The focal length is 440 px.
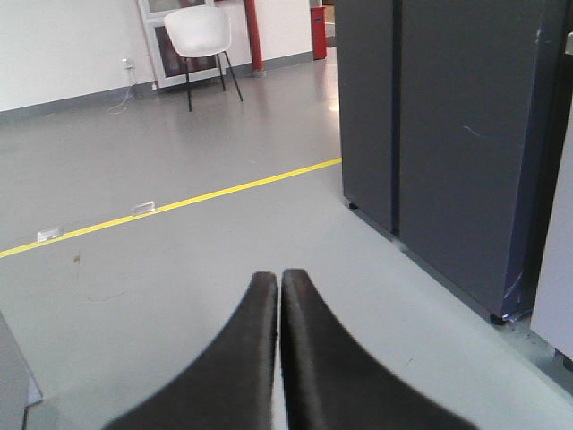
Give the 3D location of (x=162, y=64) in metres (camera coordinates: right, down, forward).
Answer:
(-1.049, -1.218, 4.136)

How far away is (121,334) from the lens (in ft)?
4.56

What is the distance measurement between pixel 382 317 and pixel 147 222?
1168mm

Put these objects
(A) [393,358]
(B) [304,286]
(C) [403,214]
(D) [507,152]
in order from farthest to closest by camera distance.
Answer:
(C) [403,214], (A) [393,358], (D) [507,152], (B) [304,286]

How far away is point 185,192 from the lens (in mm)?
2255

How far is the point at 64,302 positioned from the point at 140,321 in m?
0.34

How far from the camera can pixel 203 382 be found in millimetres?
69

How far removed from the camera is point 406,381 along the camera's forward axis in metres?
1.11

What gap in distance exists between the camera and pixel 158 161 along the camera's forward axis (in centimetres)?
268.6

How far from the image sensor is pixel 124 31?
399.1 centimetres

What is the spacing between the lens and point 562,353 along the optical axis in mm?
1035

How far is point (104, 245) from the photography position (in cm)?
189.1

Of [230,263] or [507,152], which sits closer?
[507,152]

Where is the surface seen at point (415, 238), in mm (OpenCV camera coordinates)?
(472, 147, 1491)

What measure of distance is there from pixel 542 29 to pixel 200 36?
3116 millimetres

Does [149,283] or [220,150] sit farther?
[220,150]

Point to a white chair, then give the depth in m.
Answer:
(198, 35), 3.613 m

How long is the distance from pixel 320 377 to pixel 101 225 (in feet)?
7.06
